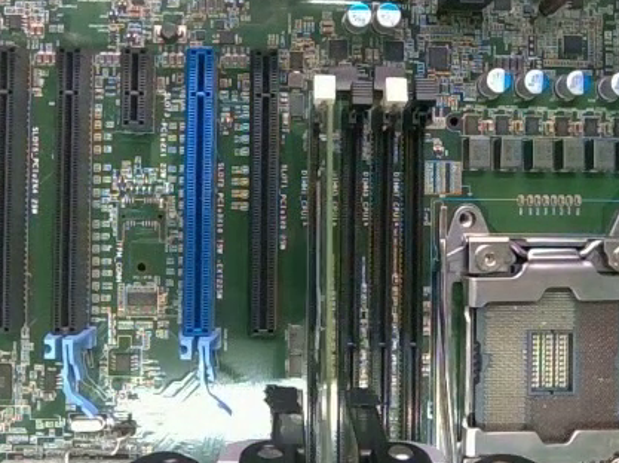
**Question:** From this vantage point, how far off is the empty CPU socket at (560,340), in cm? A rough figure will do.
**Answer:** 20 cm

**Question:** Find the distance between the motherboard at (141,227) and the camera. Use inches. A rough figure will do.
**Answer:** 7 in

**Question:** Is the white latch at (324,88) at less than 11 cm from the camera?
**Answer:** nope

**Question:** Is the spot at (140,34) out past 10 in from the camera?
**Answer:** nope

